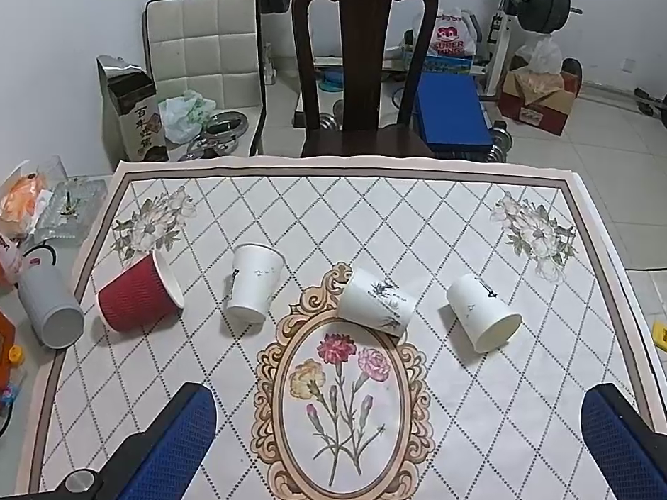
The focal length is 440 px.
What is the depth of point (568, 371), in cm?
56.5
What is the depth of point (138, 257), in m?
0.607
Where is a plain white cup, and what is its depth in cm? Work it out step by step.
Pixel: (258, 267)
Endpoints: (250, 322), (262, 245)
Apparent size = √((262 - 250)² + (322 - 245)²) = 78 px
Real size ≈ 10.2 cm
Distance from the camera = focal length · real size / apparent size = 440 · 10.2 / 78 = 57.5 cm
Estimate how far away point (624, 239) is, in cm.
179.2
